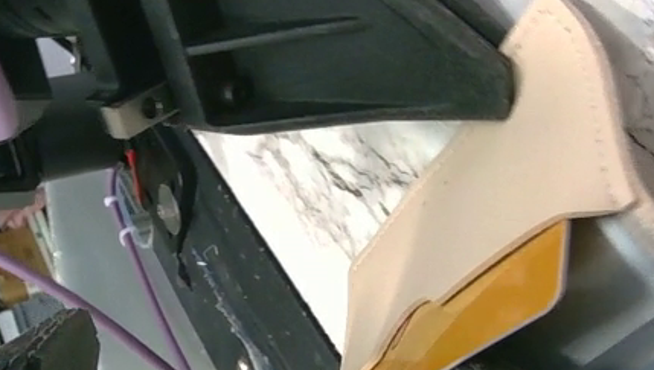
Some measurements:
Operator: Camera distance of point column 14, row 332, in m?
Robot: 2.205 meters
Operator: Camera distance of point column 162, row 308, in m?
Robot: 0.470 meters
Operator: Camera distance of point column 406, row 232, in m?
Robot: 0.184 meters
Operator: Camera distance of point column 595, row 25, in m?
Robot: 0.138 meters
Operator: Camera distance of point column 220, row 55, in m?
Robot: 0.177 meters
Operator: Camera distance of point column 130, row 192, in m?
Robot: 0.463 meters
